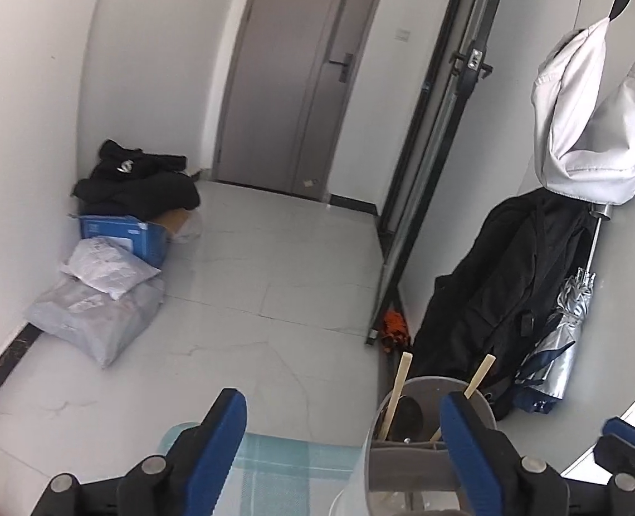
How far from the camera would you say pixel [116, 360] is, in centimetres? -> 85.3cm.
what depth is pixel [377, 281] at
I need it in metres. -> 1.603m.
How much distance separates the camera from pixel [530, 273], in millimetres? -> 396mm.
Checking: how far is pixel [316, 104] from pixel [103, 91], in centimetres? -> 147.6cm.
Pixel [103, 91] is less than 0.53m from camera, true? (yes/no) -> No.
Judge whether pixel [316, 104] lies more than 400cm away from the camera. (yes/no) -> No.
